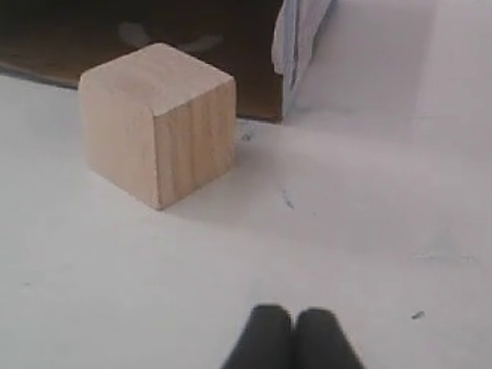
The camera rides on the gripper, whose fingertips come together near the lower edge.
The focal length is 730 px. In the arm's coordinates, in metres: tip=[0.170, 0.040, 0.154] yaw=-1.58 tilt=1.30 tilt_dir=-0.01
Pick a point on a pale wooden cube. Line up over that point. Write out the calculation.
Pale wooden cube: at (157, 109)
Where the gripper would land: below the image
Offset right in the image ≈ -0.064 m
Offset up in the image ≈ 0.237 m
Image right, in the arm's axes = (cos(yaw), sin(yaw)) = (cos(-1.58), sin(-1.58)) = (-0.009, -1.000)
Image up, in the arm's axes = (-sin(yaw), cos(yaw)) = (1.000, -0.009)
Move = offset right · image right + offset up · image up = -0.064 · (-0.009, -1.000) + 0.237 · (1.000, -0.009) = (0.238, 0.062) m
Goal = tip + move = (0.170, 0.040) + (0.238, 0.062) = (0.408, 0.102) m
Length of the move = √(0.238² + 0.062²) = 0.246 m
Lined up before the move (within 0.02 m)? 0.246 ≥ 0.02, so no
